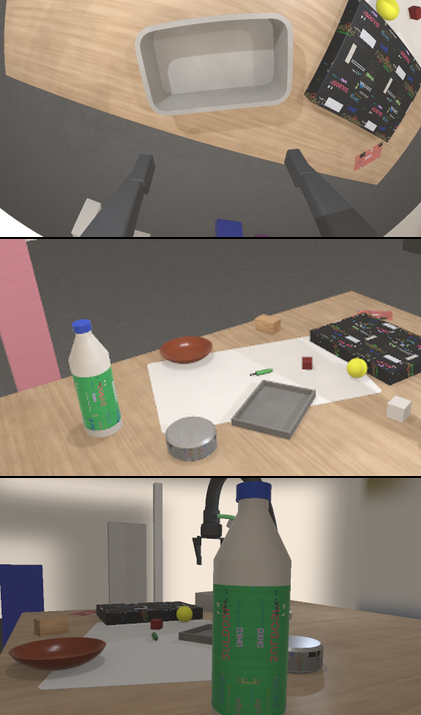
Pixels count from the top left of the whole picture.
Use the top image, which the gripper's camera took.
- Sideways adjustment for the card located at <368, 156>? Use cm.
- right: 36cm
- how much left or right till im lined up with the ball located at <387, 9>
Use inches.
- right: 10in
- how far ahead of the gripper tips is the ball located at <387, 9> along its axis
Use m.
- around 0.10m
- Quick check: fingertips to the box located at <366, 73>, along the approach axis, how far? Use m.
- around 0.11m
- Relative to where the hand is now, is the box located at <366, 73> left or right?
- right
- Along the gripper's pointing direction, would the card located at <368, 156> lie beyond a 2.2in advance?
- yes
